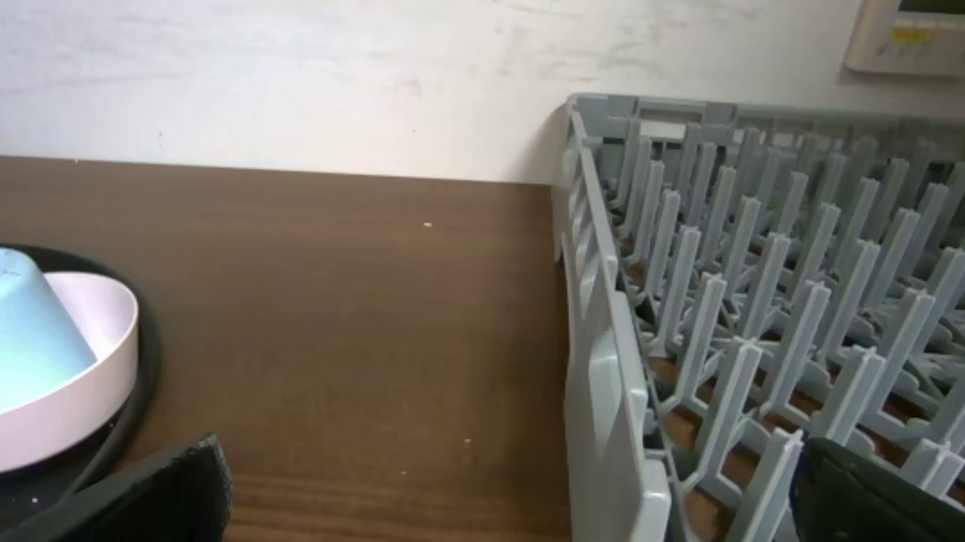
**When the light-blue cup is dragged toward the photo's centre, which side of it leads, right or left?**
right

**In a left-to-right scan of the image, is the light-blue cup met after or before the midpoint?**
before

